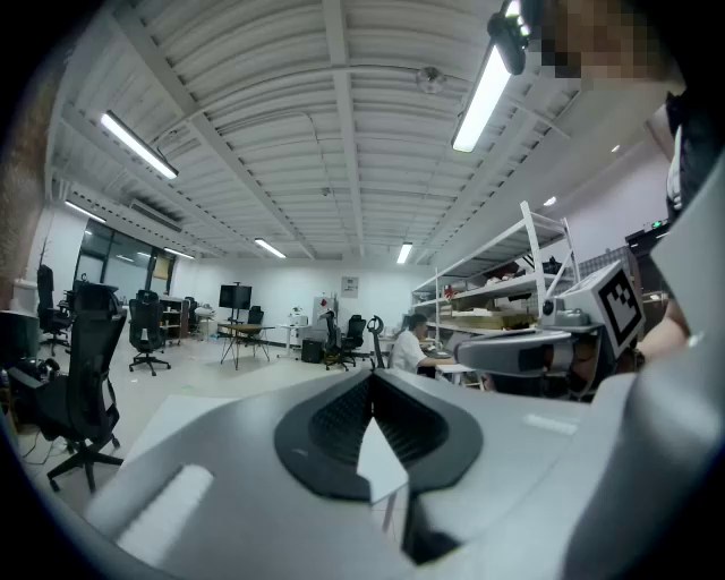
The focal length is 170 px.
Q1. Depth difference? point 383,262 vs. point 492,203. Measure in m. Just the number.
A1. 2.73

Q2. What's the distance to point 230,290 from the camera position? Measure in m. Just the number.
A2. 4.42

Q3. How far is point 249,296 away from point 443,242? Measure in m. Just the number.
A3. 5.41

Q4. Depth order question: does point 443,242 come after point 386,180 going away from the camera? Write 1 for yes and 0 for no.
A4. 1

